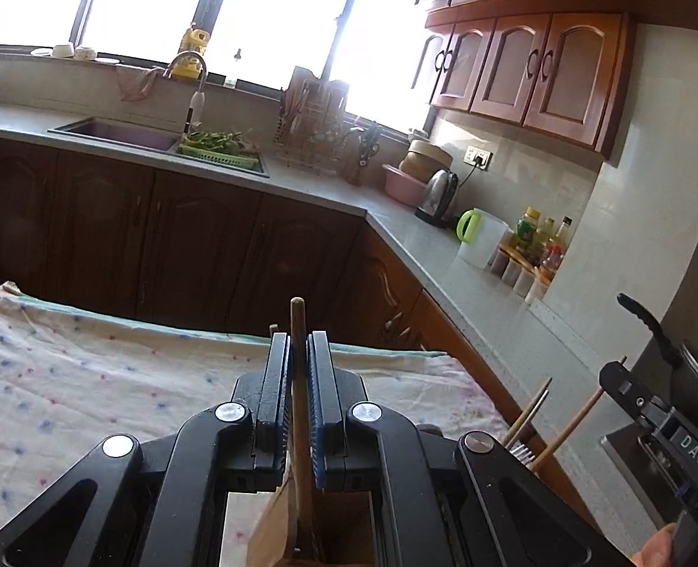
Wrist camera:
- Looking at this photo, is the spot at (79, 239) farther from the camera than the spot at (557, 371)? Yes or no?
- Yes
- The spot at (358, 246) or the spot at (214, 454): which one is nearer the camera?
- Going with the spot at (214, 454).
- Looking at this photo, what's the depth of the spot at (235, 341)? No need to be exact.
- The spot at (235, 341) sits about 463 millimetres away.
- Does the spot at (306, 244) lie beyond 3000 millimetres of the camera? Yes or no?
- No
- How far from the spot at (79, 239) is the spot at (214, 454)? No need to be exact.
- They're about 1291 millimetres apart.
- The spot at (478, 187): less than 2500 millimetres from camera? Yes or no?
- Yes
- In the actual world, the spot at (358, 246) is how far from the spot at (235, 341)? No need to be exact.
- 836 millimetres or so.
